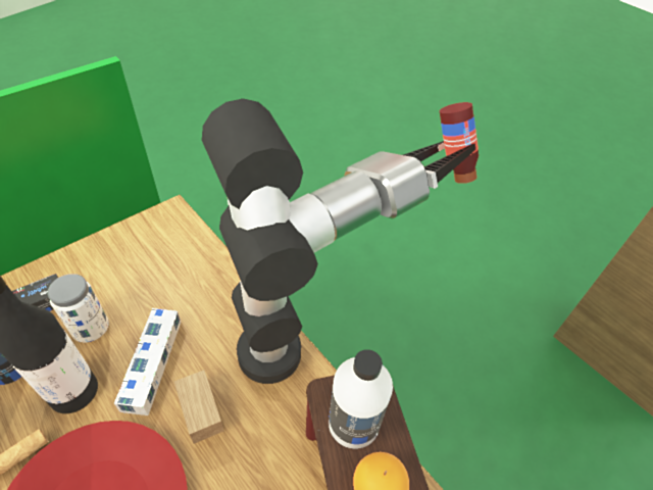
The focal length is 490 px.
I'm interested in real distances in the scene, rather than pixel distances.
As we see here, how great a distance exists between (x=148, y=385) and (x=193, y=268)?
10.47 inches

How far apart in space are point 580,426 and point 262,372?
1.263 meters

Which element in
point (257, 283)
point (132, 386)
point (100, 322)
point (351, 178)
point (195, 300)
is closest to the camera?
point (257, 283)

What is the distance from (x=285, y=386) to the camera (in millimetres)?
823

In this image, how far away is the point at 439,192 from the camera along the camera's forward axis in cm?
228.2

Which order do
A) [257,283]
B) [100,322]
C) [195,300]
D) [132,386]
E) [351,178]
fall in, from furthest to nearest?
[195,300]
[100,322]
[132,386]
[351,178]
[257,283]

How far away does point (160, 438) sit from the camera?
0.739m

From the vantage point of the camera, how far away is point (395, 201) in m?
0.563

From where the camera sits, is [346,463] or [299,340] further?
[299,340]

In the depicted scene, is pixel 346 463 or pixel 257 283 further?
pixel 346 463

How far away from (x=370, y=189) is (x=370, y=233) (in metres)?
1.531

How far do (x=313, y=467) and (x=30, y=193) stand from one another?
850 mm

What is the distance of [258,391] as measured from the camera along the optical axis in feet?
2.674

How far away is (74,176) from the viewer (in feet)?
3.699

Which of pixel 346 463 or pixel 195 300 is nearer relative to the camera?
pixel 346 463

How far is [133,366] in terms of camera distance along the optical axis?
31.30 inches

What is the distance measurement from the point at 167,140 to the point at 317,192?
6.844ft

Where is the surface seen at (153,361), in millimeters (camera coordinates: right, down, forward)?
(-283, 191, 803)

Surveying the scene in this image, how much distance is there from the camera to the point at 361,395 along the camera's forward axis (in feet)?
1.726

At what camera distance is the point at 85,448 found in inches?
28.81

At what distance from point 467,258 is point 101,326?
60.09 inches

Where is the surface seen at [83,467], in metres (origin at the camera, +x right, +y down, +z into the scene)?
(-0.358, 0.327, 0.721)

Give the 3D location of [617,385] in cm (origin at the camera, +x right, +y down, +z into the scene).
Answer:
(98.8, 47.6, 166.2)
